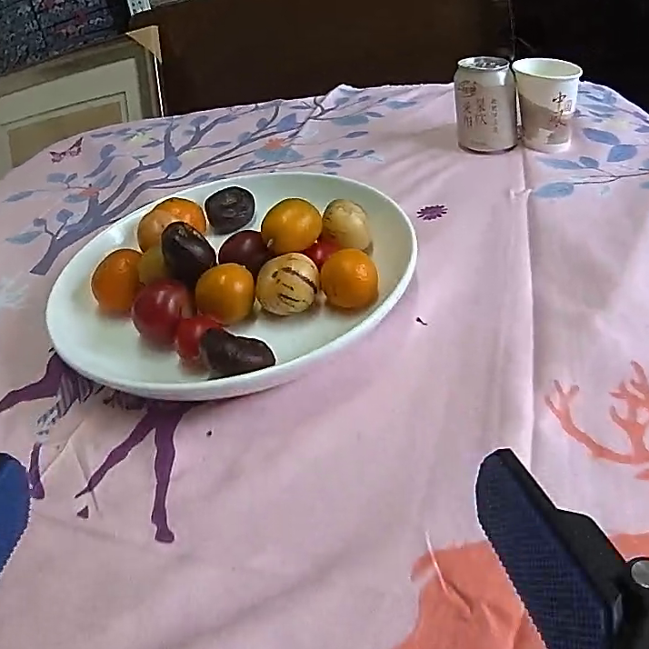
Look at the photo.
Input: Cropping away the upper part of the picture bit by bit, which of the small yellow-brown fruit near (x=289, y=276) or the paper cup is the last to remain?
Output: The small yellow-brown fruit.
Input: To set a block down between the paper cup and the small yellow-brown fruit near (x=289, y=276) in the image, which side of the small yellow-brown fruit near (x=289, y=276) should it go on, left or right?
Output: Right.
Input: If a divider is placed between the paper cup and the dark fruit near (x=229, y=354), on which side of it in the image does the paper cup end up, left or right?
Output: Right.
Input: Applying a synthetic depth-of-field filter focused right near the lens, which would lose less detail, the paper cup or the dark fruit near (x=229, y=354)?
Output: The dark fruit.
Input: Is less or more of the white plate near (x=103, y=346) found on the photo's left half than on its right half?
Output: More.
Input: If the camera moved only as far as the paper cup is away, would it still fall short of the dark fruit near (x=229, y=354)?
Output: No.
